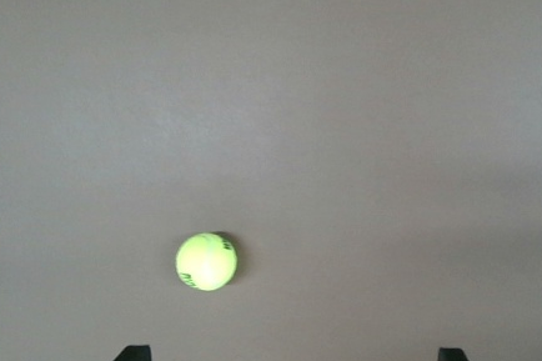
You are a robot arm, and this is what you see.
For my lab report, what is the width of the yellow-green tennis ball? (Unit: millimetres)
69
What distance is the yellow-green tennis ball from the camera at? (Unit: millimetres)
556
